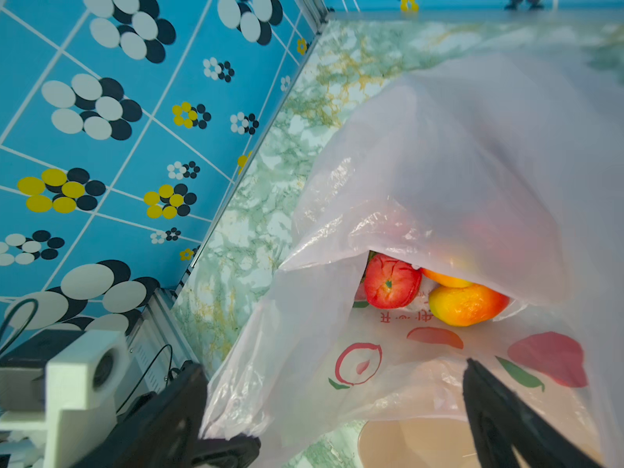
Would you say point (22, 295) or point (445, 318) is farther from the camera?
point (22, 295)
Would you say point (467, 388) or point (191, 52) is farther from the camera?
point (191, 52)
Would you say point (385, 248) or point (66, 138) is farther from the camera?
point (66, 138)
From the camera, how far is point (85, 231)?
20.7 inches
